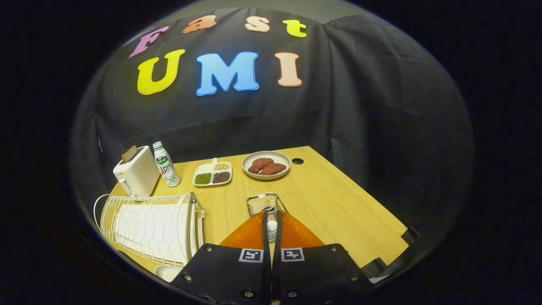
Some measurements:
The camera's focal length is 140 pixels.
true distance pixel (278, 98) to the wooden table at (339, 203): 71.8 centimeters
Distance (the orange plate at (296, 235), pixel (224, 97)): 76.6 centimeters
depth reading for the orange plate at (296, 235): 9.1 centimeters
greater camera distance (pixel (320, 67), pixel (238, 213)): pixel (320, 67)
